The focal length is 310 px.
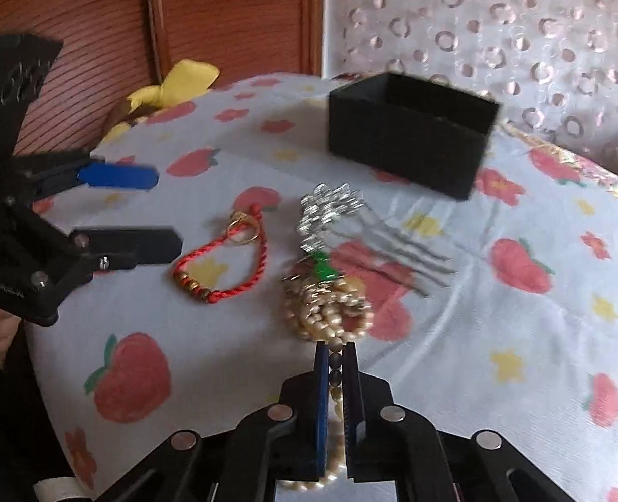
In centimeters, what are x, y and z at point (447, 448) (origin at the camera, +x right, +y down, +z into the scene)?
(3.4, 5.0, 6.1)

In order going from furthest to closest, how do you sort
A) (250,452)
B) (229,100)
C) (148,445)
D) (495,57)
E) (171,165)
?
(495,57), (229,100), (171,165), (148,445), (250,452)

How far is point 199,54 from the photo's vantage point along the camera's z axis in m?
0.80

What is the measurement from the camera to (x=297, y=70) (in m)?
1.22

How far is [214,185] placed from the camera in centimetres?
23.3

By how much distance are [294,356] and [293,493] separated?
0.06 meters

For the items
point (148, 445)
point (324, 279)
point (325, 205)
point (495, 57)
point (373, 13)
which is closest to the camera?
point (148, 445)

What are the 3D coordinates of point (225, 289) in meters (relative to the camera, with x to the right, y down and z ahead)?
(-0.045, 0.020, 0.162)

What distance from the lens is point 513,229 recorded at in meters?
0.19

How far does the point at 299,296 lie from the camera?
147mm

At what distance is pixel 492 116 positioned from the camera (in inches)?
9.49

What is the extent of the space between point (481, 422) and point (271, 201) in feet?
0.61

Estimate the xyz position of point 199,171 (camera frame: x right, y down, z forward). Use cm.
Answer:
(-9.5, -6.9, 25.1)

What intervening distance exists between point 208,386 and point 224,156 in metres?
0.21

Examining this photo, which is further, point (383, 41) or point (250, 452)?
point (383, 41)

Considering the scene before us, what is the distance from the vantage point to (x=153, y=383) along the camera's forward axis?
124 millimetres

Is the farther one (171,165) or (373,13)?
(373,13)

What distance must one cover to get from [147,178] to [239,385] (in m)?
0.16

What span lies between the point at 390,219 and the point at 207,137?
218mm

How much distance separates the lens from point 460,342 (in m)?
0.13

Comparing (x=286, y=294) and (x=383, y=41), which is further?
(x=383, y=41)

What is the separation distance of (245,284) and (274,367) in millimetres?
50

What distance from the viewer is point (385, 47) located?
69.81 inches
